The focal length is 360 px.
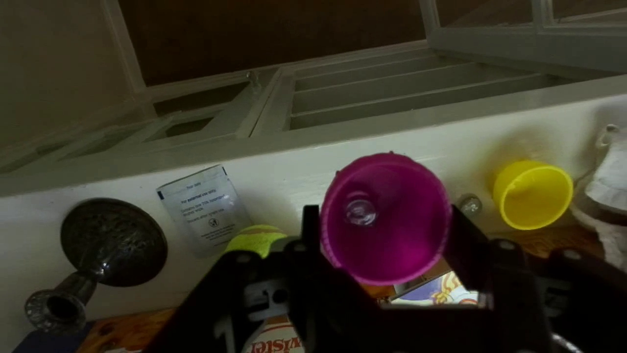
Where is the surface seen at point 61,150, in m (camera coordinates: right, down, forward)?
(-0.394, -0.044, 0.558)

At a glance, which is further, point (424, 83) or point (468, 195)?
point (424, 83)

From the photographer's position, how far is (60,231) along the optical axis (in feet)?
1.062

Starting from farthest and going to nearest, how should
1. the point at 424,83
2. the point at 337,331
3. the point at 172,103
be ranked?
the point at 172,103, the point at 424,83, the point at 337,331

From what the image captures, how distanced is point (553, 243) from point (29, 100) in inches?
39.20

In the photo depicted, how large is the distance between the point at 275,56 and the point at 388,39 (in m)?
0.408

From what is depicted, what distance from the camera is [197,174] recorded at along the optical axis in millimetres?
306

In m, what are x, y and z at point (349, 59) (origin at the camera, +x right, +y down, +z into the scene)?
(0.118, -0.408, 1.232)

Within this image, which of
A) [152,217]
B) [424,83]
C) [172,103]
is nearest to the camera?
[152,217]

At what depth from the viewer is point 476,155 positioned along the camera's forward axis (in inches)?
12.23

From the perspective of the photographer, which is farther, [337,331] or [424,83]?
[424,83]

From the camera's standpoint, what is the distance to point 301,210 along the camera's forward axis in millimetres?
326

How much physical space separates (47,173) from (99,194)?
2.82 inches

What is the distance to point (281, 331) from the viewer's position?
29.5cm

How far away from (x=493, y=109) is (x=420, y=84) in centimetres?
65.7

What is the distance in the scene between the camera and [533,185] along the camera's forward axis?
0.301 meters

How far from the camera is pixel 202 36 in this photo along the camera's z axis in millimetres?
1269

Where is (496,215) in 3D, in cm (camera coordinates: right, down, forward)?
(16.9, 3.5, 33.5)

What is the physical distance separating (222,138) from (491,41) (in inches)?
27.08

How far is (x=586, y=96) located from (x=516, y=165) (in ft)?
0.264

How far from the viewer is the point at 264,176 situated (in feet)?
1.018

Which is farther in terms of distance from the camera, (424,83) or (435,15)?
(435,15)

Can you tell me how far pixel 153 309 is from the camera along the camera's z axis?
0.362 m
